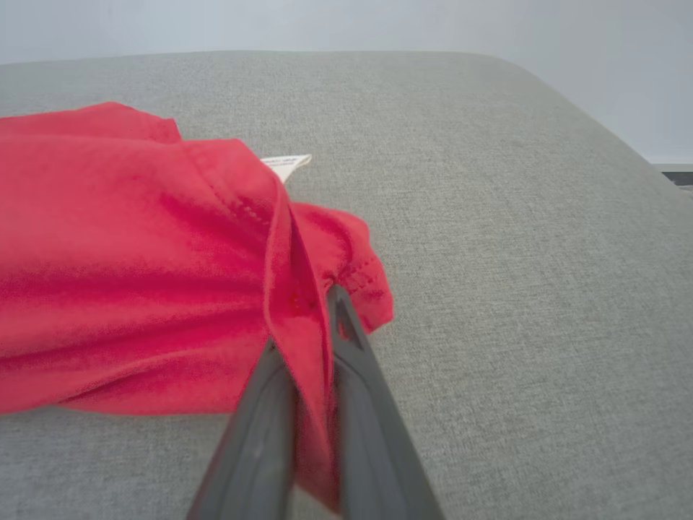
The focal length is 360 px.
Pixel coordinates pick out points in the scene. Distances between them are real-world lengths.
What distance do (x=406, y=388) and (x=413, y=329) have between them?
2.4cm

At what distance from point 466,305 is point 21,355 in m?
0.170

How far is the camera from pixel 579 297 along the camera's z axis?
0.544ft

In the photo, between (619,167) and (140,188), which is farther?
(619,167)

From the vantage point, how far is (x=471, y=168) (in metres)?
0.219

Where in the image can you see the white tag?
(285,165)

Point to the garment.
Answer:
(48, 253)

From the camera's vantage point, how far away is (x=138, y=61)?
271 mm

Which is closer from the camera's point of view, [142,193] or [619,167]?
[142,193]

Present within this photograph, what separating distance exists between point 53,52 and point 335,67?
473 millimetres

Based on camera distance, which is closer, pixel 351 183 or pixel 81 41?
pixel 351 183

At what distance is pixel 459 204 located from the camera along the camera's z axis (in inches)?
7.67

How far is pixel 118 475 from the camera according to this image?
100 millimetres

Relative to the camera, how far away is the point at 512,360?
0.141 meters

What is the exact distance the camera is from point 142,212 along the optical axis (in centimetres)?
13.3

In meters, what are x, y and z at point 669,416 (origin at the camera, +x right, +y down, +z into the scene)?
(0.124, 0.060, 0.136)

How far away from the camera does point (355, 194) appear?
18.7cm

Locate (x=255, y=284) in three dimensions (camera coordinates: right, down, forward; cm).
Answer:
(-3.4, 0.9, 13.0)

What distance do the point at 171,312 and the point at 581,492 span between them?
152mm
